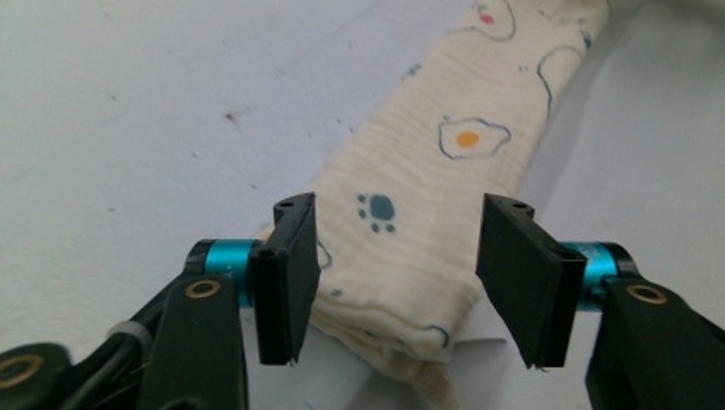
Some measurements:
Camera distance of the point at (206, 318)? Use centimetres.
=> Close to 6.0 centimetres.
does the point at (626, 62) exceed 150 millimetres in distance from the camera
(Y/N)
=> Y
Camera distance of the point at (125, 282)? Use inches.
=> 5.1 inches from the camera.
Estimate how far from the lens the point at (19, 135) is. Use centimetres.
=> Estimated at 16.1 centimetres.
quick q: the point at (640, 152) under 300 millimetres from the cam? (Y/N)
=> Y
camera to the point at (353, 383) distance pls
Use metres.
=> Approximately 0.120 metres.
